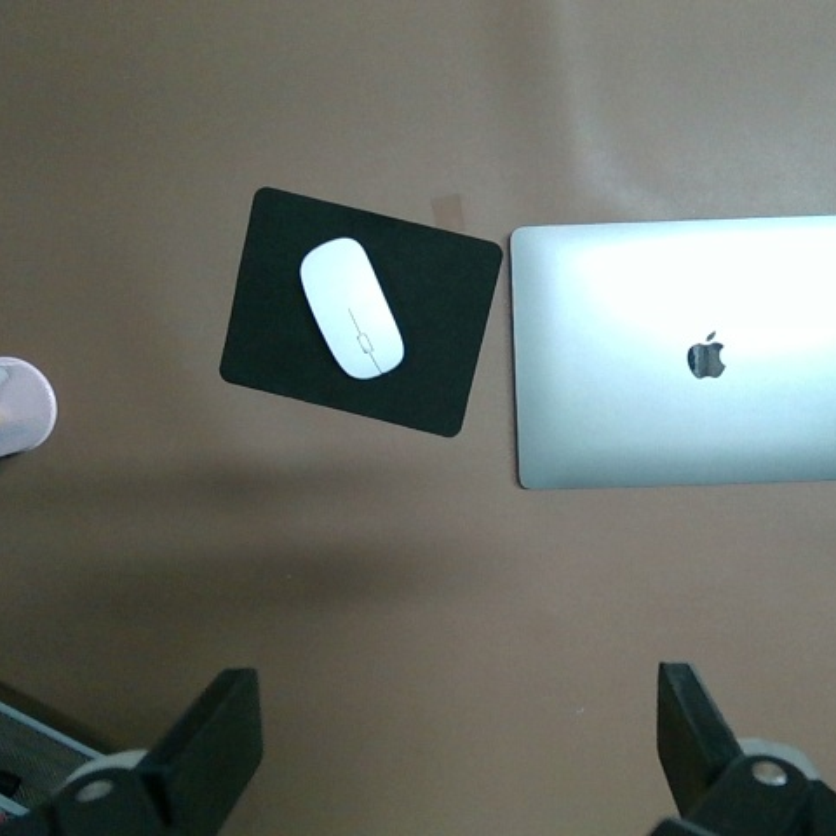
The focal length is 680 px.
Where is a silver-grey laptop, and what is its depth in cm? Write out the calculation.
Pixel: (695, 352)
Opposite edges: (703, 222), (712, 483)
Span in the image = √((712 - 703)² + (483 - 222)²) = 261 px
True span ≈ 20.9 cm
Distance from the camera = focal length · true span / span in the image = 680 · 20.9 / 261 = 54.5 cm
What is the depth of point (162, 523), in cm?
57.5
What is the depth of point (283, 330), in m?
0.55
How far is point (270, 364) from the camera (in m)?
0.56
